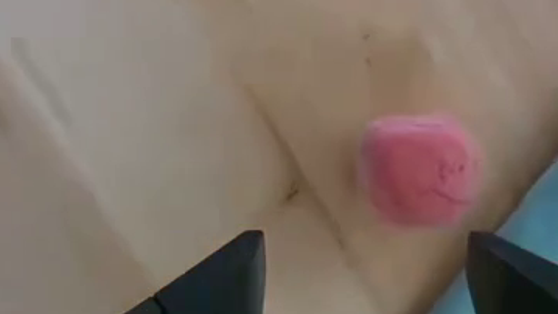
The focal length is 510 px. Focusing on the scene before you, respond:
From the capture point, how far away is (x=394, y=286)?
0.428 feet

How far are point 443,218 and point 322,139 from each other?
0.037m

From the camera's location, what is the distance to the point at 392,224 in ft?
0.423

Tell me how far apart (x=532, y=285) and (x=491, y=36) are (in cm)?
7.5

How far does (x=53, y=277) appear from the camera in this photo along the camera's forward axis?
0.127 metres

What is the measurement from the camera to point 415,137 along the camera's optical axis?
0.123 meters

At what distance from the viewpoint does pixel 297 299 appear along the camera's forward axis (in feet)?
0.426

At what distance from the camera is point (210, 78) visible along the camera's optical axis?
0.126 metres

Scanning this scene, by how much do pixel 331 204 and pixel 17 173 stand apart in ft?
0.247

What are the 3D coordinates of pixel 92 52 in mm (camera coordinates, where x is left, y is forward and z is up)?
(44, 125, 25)

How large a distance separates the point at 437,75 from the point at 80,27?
0.289 ft

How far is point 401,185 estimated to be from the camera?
0.124m

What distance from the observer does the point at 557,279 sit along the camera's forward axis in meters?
0.077

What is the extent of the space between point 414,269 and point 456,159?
31 mm

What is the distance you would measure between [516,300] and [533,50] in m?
0.076

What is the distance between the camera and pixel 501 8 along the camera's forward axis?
0.419 feet

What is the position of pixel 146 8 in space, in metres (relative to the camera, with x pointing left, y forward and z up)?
(0.031, 0.125, 0.035)

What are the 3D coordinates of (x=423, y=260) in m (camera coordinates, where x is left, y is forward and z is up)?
(-0.038, 0.130, -0.027)
